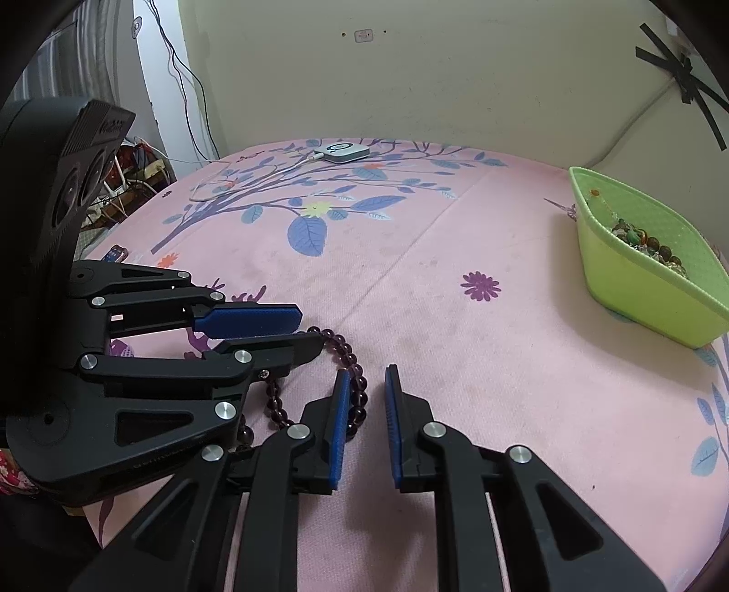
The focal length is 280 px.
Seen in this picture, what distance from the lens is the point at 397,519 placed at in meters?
0.09

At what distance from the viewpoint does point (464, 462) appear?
0.06 metres

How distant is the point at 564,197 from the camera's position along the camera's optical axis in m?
0.26

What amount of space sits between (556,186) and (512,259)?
0.22m

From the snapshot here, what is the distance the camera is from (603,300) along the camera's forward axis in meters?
0.14

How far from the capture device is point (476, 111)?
320 millimetres

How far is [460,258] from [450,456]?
14.8cm

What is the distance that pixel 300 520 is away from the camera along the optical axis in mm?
89

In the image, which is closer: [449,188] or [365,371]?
[365,371]

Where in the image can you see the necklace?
[351, 360]

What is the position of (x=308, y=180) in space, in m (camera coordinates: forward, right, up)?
(0.331, -0.075, 0.169)

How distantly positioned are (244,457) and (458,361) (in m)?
0.10

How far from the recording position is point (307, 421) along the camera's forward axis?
90 mm

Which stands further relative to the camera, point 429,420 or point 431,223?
point 431,223

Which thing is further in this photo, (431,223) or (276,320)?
(431,223)

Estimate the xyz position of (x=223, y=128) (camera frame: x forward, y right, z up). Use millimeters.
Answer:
(592, -404, 512)

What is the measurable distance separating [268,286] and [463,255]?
14.0 centimetres

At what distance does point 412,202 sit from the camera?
25.3 cm
